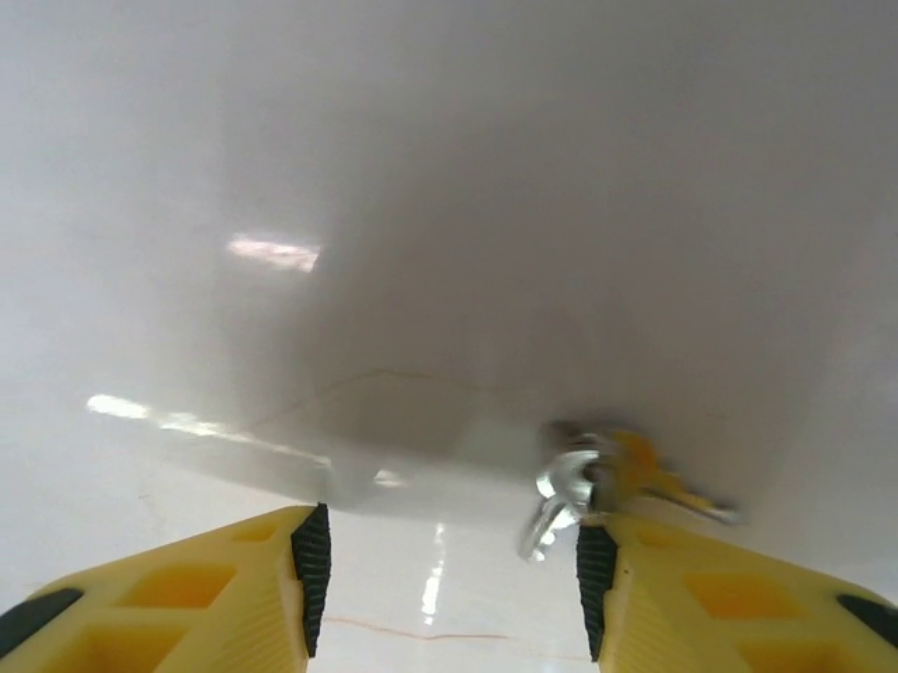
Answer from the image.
Going by the hand-eye camera, the hand must shift toward the key at (590, 484) up.
With the gripper as reference, the key at (590, 484) sits to the right.
